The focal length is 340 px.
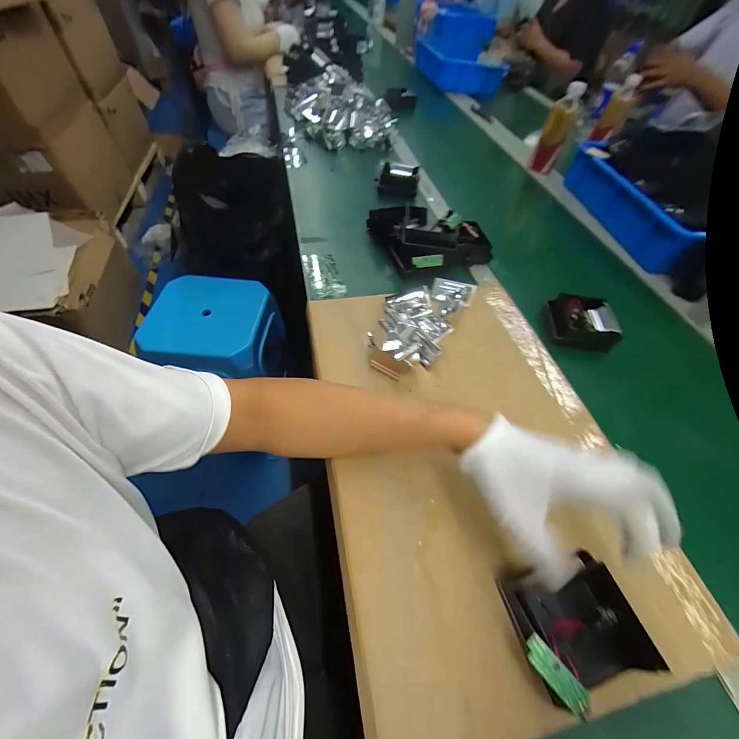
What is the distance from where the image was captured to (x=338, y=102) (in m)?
0.95

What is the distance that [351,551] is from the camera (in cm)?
33.7

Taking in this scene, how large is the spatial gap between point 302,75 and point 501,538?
1.52 m

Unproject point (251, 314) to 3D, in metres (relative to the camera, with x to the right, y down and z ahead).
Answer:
(-0.321, -0.150, 0.913)

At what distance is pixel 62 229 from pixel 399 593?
185.8 centimetres

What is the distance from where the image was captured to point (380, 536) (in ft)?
1.12

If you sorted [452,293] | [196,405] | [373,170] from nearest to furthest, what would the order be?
[196,405]
[452,293]
[373,170]

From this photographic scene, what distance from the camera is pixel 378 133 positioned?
92.7cm

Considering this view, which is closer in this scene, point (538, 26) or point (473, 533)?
point (473, 533)

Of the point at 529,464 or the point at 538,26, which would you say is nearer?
the point at 529,464

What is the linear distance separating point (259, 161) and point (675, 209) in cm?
97.3

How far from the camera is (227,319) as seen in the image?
35.70 inches

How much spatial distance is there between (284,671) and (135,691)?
0.20 meters

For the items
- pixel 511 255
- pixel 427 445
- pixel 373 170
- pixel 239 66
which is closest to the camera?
pixel 427 445

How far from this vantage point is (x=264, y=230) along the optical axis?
3.273ft

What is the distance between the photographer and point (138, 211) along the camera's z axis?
2178mm

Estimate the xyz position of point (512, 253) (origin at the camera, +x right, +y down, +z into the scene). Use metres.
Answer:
(0.448, -0.363, 1.052)

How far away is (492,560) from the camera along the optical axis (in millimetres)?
326

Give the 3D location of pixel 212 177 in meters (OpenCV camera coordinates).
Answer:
(-0.447, -0.545, 0.955)

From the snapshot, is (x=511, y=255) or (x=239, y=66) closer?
(x=511, y=255)

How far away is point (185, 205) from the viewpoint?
1.05 meters

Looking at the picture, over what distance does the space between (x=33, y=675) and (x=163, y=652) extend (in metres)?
0.12

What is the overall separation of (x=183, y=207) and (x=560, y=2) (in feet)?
6.93
